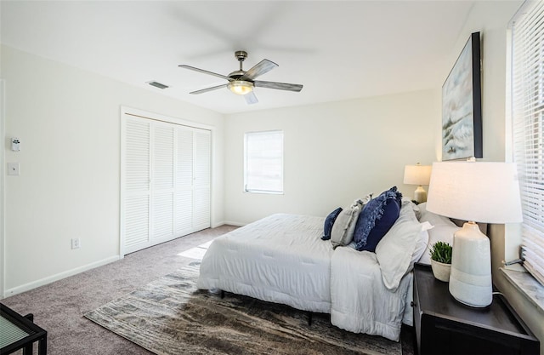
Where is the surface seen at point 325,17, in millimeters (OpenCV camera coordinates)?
(442, -1331, 1981)

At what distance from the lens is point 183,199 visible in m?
4.61

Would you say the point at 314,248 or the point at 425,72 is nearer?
the point at 314,248

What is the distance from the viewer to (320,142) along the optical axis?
4.57 m

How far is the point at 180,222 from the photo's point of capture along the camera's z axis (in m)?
4.57

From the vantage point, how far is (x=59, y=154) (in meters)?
2.86

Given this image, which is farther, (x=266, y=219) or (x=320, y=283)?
(x=266, y=219)

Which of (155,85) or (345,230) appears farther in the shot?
(155,85)

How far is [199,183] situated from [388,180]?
3.64 meters

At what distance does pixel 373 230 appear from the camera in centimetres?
207

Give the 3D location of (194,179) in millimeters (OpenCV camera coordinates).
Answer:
(-1583, 35, 4844)

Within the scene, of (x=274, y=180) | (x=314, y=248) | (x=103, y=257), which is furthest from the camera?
(x=274, y=180)

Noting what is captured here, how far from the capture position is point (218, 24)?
2086 millimetres

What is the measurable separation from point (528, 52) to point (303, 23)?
1524mm

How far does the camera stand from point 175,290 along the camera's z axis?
2570 millimetres

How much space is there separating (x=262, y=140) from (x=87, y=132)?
307cm

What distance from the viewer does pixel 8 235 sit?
96.9 inches

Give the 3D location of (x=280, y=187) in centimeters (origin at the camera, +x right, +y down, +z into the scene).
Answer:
(19, 22, 507)

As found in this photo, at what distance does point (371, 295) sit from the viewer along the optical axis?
1.78 m

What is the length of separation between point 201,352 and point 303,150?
12.1 feet

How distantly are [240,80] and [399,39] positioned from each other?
1599 millimetres

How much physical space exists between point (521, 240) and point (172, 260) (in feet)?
11.9

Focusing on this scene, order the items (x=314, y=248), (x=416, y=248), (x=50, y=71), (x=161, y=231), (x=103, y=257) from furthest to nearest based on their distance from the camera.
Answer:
(x=161, y=231) > (x=103, y=257) > (x=50, y=71) > (x=314, y=248) > (x=416, y=248)
